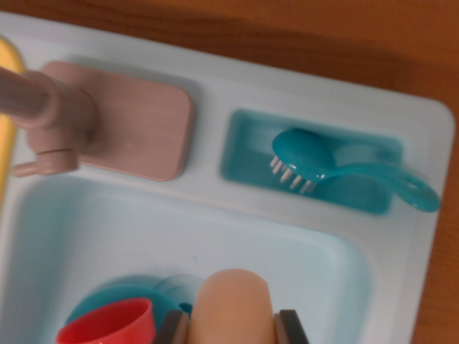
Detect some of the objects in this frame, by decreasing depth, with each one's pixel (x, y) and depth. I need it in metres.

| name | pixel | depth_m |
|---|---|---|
| toy sink | [350, 274] | 0.280 |
| red cup | [129, 321] | 0.277 |
| teal plastic spoon | [304, 155] | 0.244 |

